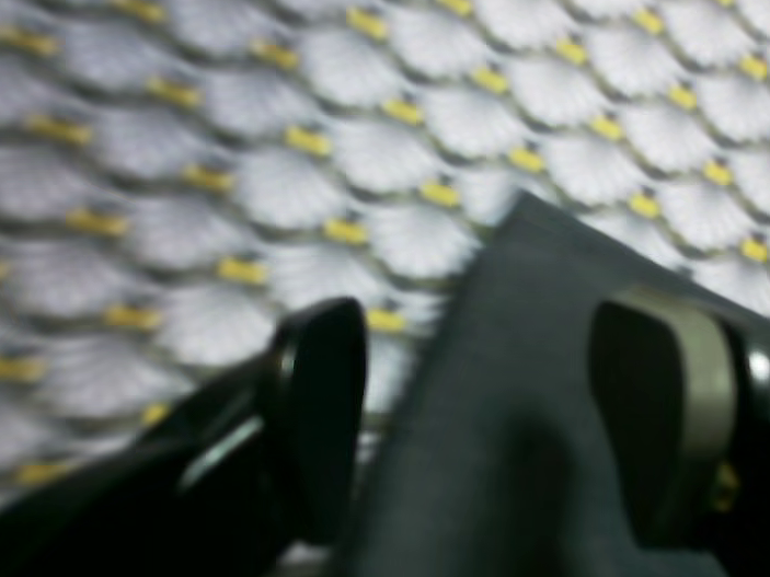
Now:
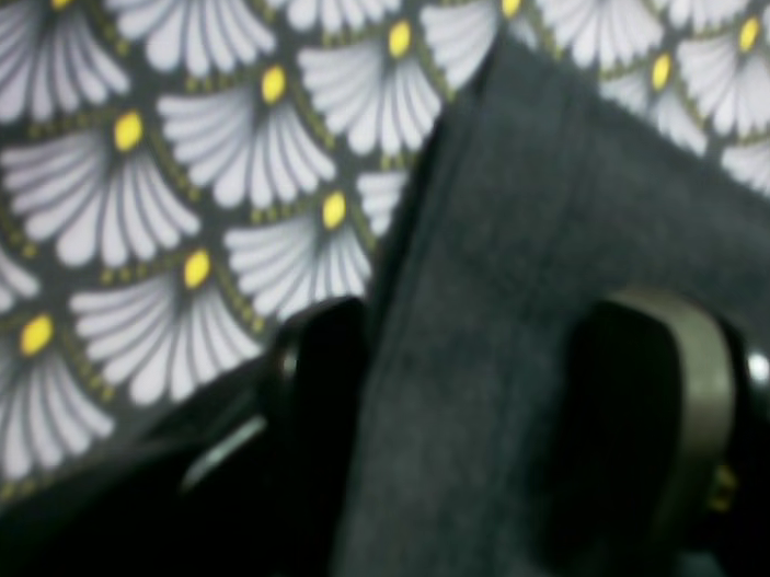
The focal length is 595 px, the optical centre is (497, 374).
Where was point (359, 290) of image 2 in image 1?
[386, 410]
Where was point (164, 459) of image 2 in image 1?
on the gripper
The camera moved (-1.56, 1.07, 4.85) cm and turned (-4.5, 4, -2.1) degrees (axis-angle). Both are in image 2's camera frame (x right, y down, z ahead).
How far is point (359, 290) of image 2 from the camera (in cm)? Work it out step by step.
In image 1: (386, 410)
Lens distortion: small
With the camera's turn undone = (386, 410) rotated by (4.5, -4, 2.1) degrees = (342, 358)
Disparity in y = 358 − 290 = 68 px
Pixels from centre = 358 − 374 = -16 px
Depth = (focal length × move down − pixels from centre × move ahead) / disparity = (595 × 1.07 − (-16) × 4.85) / 68 = (636.65 − (-77.6)) / 68 = 714.25 / 68 = 10.5 cm
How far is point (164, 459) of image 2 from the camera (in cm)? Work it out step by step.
In image 1: it moves with the camera, so can't triangulate
Estimated depth ≈ 6.8 cm
